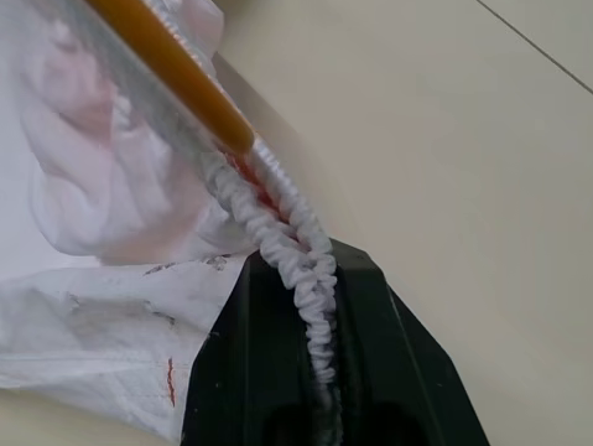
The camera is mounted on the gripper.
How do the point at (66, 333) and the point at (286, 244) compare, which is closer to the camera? The point at (286, 244)
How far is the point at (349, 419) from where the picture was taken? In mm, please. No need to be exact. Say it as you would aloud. Sixty-three millimetres
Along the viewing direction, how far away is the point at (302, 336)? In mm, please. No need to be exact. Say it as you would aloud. Sixty-four millimetres
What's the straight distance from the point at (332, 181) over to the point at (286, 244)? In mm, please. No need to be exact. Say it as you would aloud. One hundred forty millimetres
